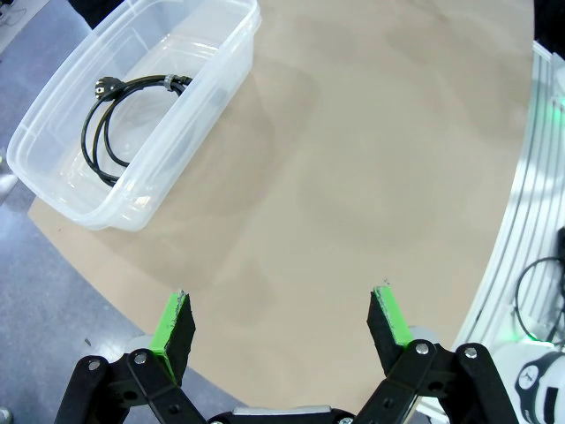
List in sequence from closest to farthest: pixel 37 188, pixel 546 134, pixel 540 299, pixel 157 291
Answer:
pixel 37 188
pixel 157 291
pixel 540 299
pixel 546 134

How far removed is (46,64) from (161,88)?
206.5cm

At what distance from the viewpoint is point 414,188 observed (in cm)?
37.7

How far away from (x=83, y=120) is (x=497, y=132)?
2.018 feet

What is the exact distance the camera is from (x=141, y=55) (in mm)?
425

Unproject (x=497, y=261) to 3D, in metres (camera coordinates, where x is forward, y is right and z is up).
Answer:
(0.494, 0.397, -0.082)

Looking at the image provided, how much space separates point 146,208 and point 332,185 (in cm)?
21.9

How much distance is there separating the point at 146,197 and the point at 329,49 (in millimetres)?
341

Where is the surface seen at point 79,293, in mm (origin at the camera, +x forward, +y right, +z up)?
(1233, -921, -349)

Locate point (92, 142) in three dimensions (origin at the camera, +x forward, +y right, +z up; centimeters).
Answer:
(39.0, -26.8, 10.5)

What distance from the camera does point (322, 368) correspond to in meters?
0.322

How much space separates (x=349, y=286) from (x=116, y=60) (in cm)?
44.3

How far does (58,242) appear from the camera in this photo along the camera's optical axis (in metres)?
0.367

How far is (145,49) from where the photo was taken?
0.426m

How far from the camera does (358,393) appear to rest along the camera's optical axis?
313 millimetres

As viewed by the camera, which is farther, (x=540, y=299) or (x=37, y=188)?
(x=540, y=299)

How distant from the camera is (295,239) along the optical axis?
36.3 cm

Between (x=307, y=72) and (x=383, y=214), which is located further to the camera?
(x=307, y=72)

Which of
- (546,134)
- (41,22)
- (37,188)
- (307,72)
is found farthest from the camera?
(41,22)

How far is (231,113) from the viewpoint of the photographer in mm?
411

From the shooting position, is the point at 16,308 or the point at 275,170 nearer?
the point at 275,170

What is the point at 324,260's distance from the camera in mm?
356

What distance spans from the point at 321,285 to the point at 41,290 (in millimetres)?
1541
